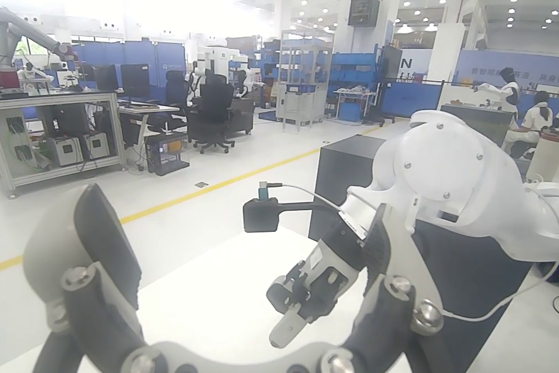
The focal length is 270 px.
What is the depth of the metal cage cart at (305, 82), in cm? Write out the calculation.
Physical span ≈ 107.7 cm
Edges: (278, 79), (327, 85)
Span in pixels = √((327 − 278)² + (85 − 79)²) = 49 px
Distance from the camera = focal length × physical span ÷ span in pixels = 270 × 107.7 ÷ 49 = 593.4 cm
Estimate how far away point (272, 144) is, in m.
4.501
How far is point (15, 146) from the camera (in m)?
2.554
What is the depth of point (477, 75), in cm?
528.7
